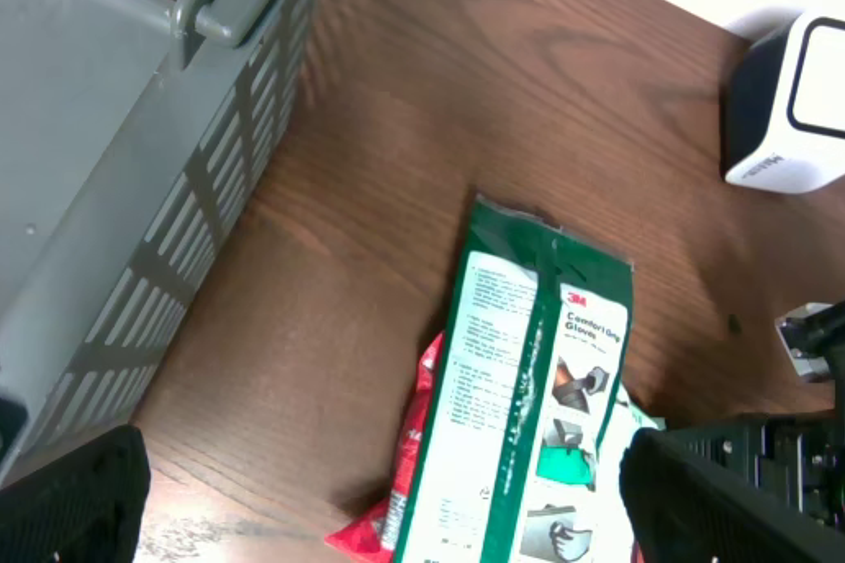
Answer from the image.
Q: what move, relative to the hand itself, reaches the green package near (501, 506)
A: Right 8 cm, down 21 cm, forward 16 cm
